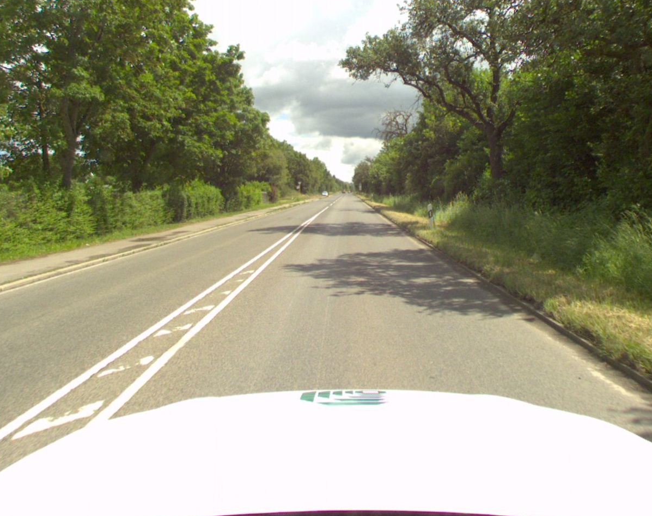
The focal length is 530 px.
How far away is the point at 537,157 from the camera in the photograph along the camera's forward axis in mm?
15776

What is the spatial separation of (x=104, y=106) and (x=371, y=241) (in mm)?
12242

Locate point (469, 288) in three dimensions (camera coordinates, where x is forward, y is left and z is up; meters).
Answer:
(8.29, -2.25, -0.45)

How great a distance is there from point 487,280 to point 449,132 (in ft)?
85.6

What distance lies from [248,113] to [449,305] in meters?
37.8

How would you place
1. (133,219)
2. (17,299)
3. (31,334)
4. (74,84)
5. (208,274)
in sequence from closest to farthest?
(31,334)
(17,299)
(208,274)
(74,84)
(133,219)

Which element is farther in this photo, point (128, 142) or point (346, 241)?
point (128, 142)

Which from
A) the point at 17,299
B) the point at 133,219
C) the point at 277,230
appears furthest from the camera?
the point at 133,219

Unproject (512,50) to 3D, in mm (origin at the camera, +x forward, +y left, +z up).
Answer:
(8437, -3153, 3425)

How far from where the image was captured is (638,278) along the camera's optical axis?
7.38m

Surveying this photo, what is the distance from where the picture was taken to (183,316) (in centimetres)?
681

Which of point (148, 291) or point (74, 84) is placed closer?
point (148, 291)

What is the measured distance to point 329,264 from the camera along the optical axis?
1135cm

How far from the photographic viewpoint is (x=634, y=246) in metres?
8.14

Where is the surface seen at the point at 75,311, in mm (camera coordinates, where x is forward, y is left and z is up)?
(7589, 3476, -705)

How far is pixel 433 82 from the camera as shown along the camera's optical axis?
2143cm

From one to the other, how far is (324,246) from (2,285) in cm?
799

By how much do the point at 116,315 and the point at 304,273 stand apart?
3886 millimetres

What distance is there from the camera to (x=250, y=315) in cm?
686

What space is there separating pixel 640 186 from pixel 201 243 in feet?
42.8

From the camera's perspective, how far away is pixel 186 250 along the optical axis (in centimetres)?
1612

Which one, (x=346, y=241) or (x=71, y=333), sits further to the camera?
(x=346, y=241)

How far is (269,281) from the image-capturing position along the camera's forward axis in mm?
9323
